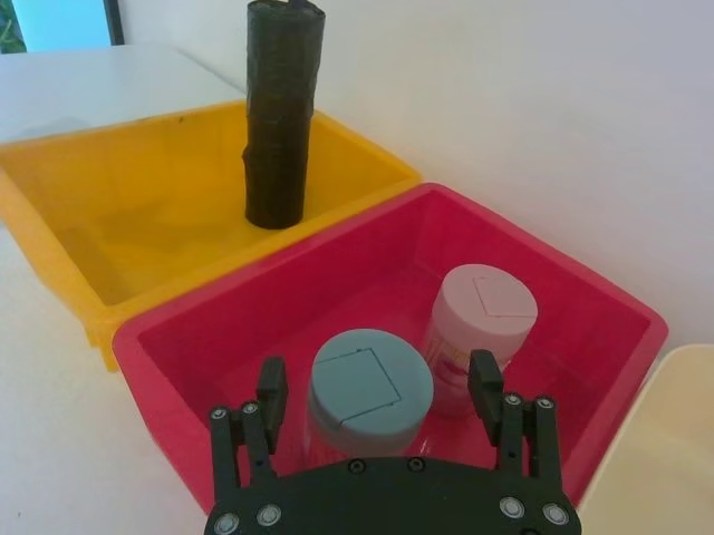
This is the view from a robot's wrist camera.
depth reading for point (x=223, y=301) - 21.6 cm
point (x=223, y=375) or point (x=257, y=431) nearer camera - point (x=257, y=431)
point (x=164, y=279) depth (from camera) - 30.7 cm
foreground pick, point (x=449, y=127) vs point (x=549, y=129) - point (x=549, y=129)
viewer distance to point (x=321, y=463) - 17.8 cm
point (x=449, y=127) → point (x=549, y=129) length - 8.2 cm
